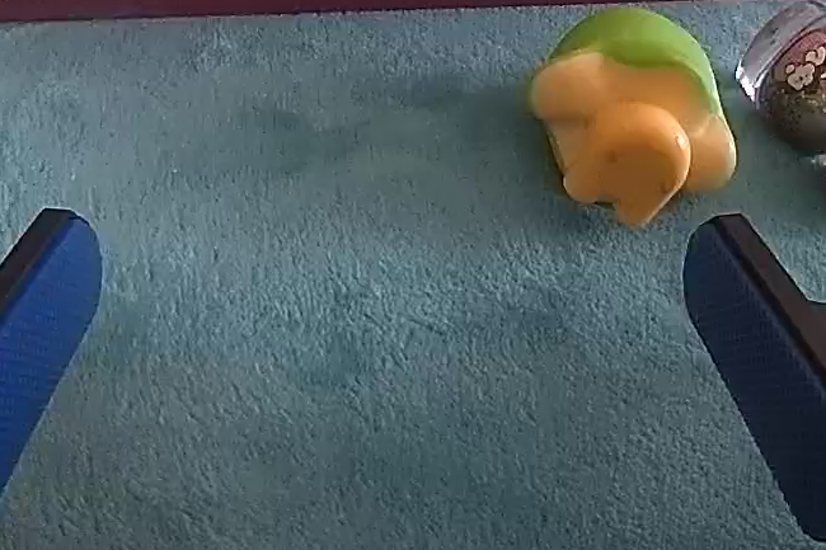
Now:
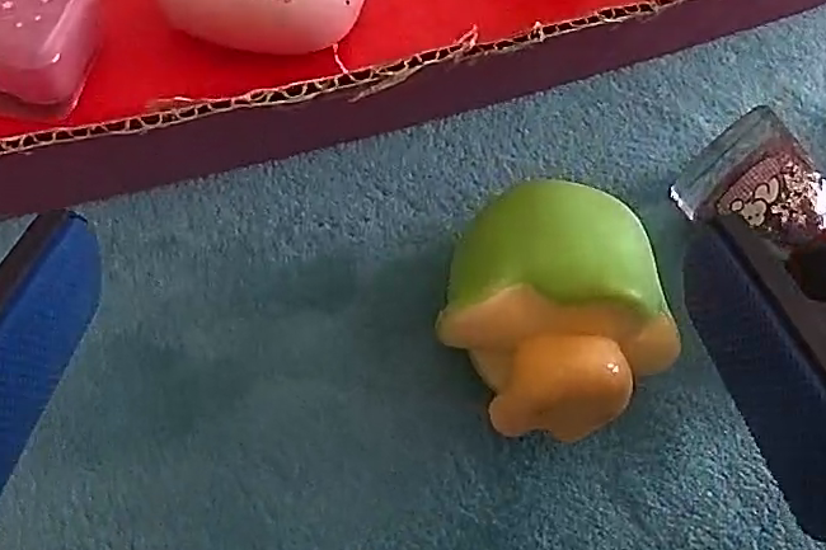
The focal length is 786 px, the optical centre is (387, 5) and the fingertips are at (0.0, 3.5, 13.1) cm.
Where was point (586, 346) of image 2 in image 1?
[653, 111]
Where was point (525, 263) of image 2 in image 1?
[605, 40]
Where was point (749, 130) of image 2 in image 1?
[803, 13]
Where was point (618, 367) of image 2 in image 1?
[680, 140]
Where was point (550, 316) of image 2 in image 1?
[624, 84]
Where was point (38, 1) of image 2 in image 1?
out of view
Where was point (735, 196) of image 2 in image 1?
[788, 60]
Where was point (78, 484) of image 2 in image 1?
[179, 201]
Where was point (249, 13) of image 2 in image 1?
out of view
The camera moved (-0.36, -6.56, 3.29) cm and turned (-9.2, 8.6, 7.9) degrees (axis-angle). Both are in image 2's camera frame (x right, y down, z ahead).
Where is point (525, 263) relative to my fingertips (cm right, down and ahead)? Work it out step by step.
Same point in image 1: (605, 40)
Lens distortion: small
Without the rotation = (605, 40) rotated by (9.2, -8.6, -7.9) degrees = (478, -107)
Disparity in y = -107 − 263 = -370 px
Pixels from centre = -107 − 5 = -112 px
Depth = (focal length × move down − pixels from centre × move ahead) / disparity = (786 × (-6.56) − (-112) × 3.29) / (-370) = (-5156.16 − (-368.48)) / (-370) = -4787.68 / (-370) = 12.9 cm
Right of the camera ≈ 2.4 cm
Down from the camera ≈ 4.5 cm
From the fingertips = (right, down, depth) − fingertips = (2.4, 4.5, 12.9) − (0.0, 3.5, 13.1) = (2.4, 1.0, -0.2) cm
Between the fingers? maybe
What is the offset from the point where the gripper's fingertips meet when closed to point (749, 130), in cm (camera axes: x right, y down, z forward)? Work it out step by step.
Same point in image 1: (803, 13)
Lens distortion: large, but it has little effect on this depth
Without the rotation = (803, 13) rotated by (9.2, -8.6, -7.9) degrees = (657, -157)
Disparity in y = -157 − 130 = -287 px
Pixels from centre = -157 − 5 = -162 px
Depth = (focal length × move down − pixels from centre × move ahead) / disparity = (786 × (-6.56) − (-162) × 3.29) / (-287) = (-5156.16 − (-532.98)) / (-287) = -4623.18 / (-287) = 16.1 cm
Right of the camera ≈ 8.1 cm
Down from the camera ≈ 2.8 cm
From the fingertips = (right, down, depth) − fingertips = (8.1, 2.8, 16.1) − (0.0, 3.5, 13.1) = (8.1, -0.7, 3.0) cm
Between the fingers? no
